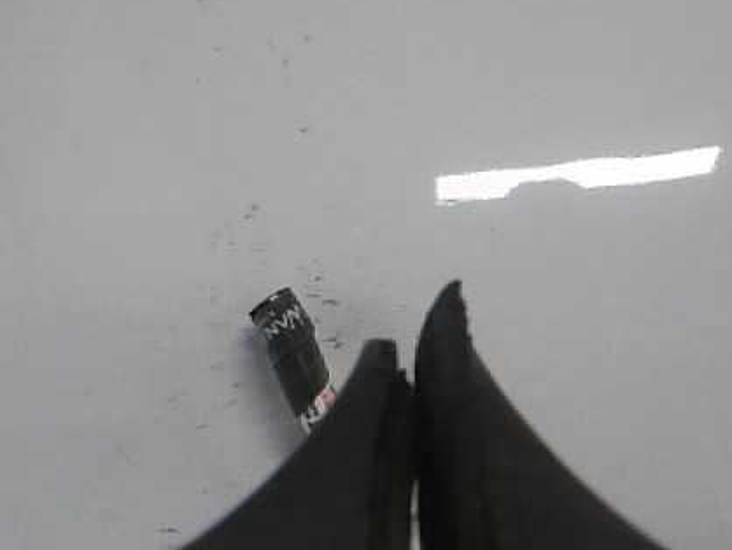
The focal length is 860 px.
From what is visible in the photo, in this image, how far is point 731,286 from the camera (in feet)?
1.187

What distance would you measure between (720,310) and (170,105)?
25.0 cm

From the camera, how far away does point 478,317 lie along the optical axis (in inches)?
14.43

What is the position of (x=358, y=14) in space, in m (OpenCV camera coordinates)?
(-0.004, -0.110, 0.359)

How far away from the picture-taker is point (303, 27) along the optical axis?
360 mm

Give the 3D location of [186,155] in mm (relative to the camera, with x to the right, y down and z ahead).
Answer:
(-76, -51, 366)

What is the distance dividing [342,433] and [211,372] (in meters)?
0.282

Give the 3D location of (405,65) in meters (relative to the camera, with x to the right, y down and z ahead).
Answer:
(0.017, -0.089, 0.360)

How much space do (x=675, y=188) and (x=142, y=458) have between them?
252 millimetres

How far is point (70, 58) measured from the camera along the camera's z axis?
1.198 ft

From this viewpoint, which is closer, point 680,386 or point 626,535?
point 626,535

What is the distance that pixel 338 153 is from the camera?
1.192 feet

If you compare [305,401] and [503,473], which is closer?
[503,473]

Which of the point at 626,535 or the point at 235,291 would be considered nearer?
the point at 626,535

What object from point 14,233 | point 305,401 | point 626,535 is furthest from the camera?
point 14,233

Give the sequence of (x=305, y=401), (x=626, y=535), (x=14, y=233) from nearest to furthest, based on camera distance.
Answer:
(x=626, y=535)
(x=305, y=401)
(x=14, y=233)

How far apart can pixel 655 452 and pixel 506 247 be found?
0.107m

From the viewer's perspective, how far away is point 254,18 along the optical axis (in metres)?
0.361

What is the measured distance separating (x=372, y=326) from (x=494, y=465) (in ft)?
0.929

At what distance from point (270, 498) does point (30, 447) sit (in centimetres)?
32.3

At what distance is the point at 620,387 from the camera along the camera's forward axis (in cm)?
36.6

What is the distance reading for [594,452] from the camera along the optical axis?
36.8cm

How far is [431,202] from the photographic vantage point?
36.3 cm
